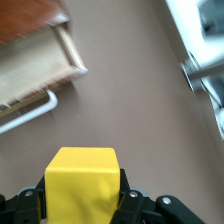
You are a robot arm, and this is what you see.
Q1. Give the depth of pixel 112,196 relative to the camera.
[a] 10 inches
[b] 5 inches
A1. b

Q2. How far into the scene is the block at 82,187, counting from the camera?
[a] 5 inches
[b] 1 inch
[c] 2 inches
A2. a

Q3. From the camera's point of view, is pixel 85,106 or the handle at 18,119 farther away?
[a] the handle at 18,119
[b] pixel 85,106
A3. b

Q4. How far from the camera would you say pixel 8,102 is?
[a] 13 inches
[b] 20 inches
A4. a

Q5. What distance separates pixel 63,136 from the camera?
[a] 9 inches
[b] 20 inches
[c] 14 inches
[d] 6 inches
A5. b

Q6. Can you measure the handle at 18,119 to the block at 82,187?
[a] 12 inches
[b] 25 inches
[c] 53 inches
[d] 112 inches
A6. a

